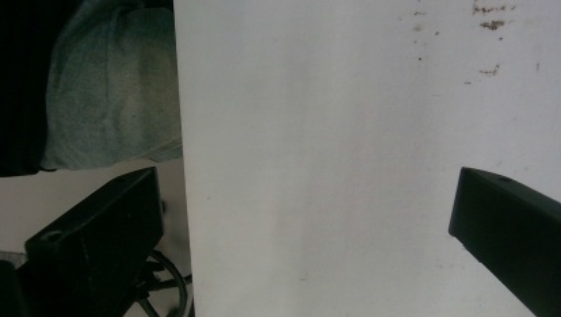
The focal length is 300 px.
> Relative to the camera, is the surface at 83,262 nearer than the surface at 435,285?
Yes.
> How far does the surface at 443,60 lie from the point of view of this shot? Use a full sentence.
Seen from the camera, the surface at 443,60 lies at a depth of 22.2 cm.
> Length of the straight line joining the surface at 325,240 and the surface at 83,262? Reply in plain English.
Straight-line distance, the surface at 325,240 to the surface at 83,262: 21.1 cm.
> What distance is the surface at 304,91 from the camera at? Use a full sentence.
The surface at 304,91 lies at roughly 22.9 cm from the camera.
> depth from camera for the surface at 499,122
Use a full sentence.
From the viewpoint of this photo, the surface at 499,122 is 22.9 cm away.
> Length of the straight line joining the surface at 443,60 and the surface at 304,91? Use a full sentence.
The 3D distance between the surface at 443,60 and the surface at 304,91 comes to 10.8 cm.
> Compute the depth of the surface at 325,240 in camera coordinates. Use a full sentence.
The surface at 325,240 lies at roughly 25.0 cm from the camera.
